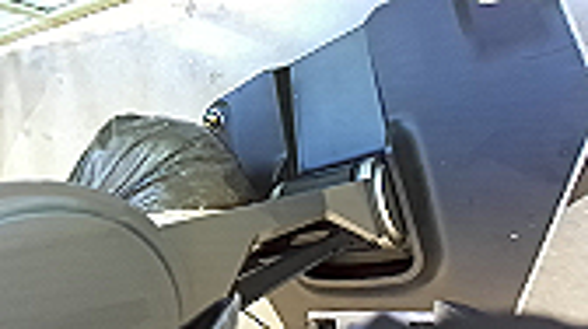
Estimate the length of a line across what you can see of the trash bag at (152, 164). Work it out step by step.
Actual size ≈ 20.9 cm
Opposite edges: (78, 164), (236, 164)
Apparent size = 236 - 78 = 158 px
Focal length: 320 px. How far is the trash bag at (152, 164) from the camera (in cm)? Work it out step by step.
Depth = focal length * actual size / apparent size = 320 * 20.9 / 158 = 42.3 cm
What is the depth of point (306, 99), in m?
0.588
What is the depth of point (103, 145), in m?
0.434
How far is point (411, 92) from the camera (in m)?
0.443
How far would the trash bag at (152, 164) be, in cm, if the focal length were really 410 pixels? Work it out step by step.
Depth = focal length * actual size / apparent size = 410 * 20.9 / 158 = 54.2 cm
